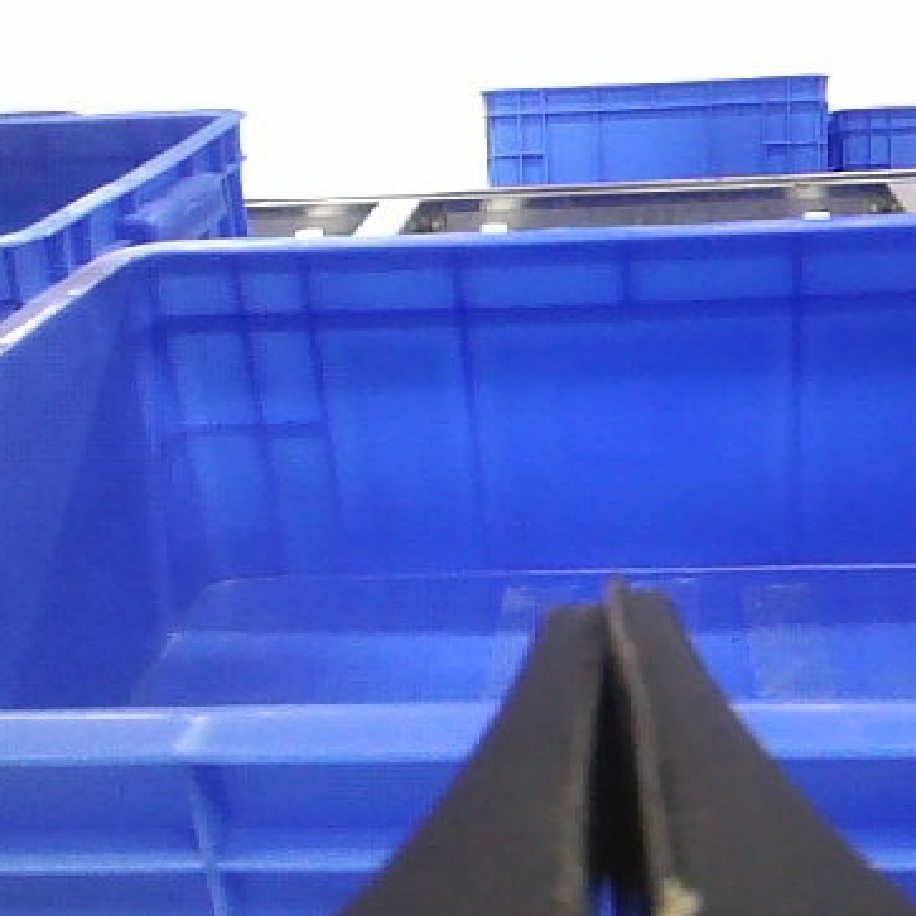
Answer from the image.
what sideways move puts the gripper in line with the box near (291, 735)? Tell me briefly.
Roughly 5.6 cm to the left for the box near (291, 735).

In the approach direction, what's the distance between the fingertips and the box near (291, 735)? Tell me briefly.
Roughly 8.6 cm ahead of the tips.

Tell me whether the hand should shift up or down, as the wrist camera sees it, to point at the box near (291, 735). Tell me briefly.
Down, in its own frame.

